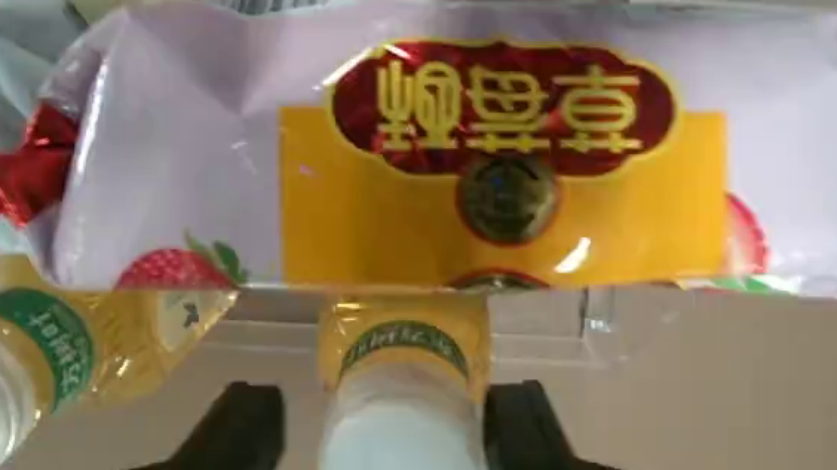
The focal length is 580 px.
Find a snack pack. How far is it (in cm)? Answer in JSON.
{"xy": [462, 177], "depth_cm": 10.3}
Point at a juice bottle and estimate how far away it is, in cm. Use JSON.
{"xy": [396, 429], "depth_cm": 12.0}
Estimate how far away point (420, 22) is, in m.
0.106
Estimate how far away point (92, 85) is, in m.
0.103
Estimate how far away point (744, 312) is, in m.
0.300
